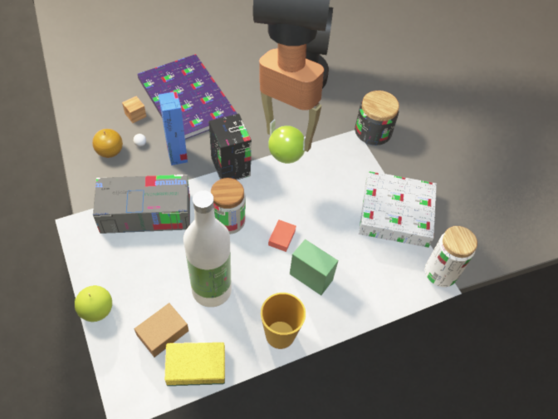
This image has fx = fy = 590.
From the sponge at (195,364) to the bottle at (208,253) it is 0.7 feet.
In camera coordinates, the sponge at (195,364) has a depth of 3.3 feet.
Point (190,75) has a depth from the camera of 4.6 feet.
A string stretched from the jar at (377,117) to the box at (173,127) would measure 1.4 feet.
